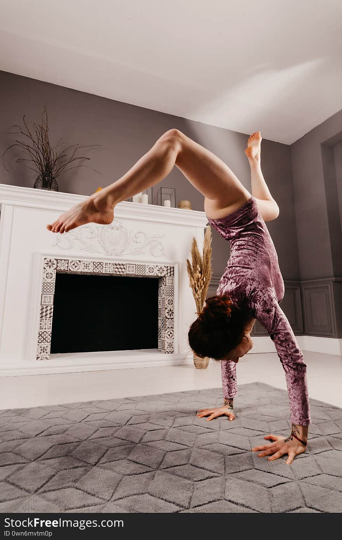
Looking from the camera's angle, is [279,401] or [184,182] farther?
[184,182]

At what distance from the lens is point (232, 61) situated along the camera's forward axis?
348cm

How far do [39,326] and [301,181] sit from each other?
4409 mm

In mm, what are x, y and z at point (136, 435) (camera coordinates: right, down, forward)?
(-157, 745, 1374)

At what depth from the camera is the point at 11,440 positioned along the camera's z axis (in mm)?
1294

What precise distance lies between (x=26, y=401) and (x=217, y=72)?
3911 millimetres

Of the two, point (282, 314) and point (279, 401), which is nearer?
point (282, 314)

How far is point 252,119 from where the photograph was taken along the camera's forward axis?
452 centimetres

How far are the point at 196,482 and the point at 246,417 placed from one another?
729 millimetres

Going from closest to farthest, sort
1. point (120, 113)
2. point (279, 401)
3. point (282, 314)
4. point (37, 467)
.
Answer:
point (37, 467), point (282, 314), point (279, 401), point (120, 113)

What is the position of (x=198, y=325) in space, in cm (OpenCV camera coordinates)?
(11, 23, 127)

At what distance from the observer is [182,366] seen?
332 centimetres

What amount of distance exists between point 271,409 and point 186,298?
6.33ft

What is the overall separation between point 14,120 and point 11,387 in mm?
2923

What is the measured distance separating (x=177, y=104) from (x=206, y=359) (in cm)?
335

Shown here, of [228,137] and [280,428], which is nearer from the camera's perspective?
[280,428]

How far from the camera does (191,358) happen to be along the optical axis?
3.45 metres

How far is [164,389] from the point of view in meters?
2.25

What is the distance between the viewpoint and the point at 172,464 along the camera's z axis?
1098mm

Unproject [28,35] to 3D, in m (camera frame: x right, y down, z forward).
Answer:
(-1.46, -2.40, 3.12)

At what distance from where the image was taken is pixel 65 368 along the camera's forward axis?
2.93 m

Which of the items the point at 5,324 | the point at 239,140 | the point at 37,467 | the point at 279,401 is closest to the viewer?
the point at 37,467
